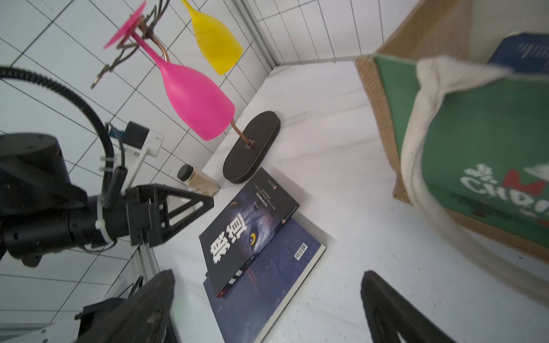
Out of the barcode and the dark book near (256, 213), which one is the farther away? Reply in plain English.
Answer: The dark book is further away.
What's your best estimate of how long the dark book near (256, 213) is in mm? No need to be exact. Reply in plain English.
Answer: Roughly 206 mm.
